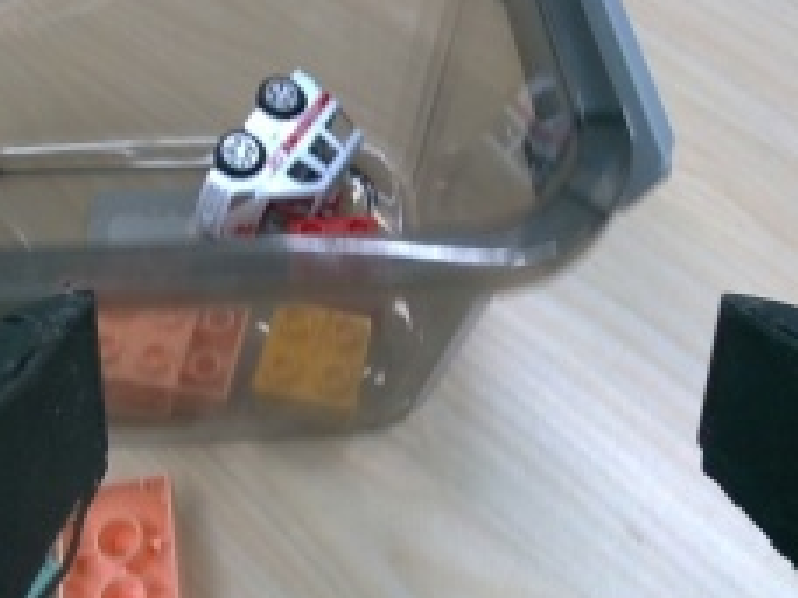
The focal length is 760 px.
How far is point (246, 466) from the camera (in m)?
0.244
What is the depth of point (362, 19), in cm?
35.7
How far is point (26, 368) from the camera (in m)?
0.076
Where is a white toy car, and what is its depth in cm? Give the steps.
Location: (281, 159)
Endpoints: (228, 134), (324, 205)
Span in pixels = sqrt((324 - 228)**2 + (205 - 134)**2) = 119 px
Physical span ~ 4.0 cm
Distance from the camera = focal length * physical span / span in pixels = 760 * 4.0 / 119 = 25.5 cm
